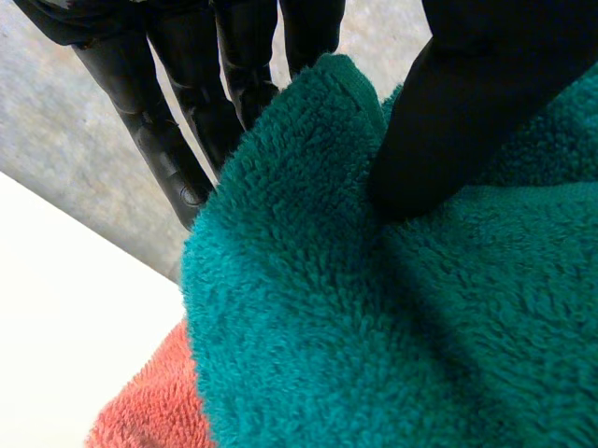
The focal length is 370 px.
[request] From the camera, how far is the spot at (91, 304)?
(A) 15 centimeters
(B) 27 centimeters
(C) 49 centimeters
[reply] C
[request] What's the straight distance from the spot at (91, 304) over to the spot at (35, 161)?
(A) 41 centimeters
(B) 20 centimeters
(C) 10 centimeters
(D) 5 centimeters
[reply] B
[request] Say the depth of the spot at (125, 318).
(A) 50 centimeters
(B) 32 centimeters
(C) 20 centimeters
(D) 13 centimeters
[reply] A
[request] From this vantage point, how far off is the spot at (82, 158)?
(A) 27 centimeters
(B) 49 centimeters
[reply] B
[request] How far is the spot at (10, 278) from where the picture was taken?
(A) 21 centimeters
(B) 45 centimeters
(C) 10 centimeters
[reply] B
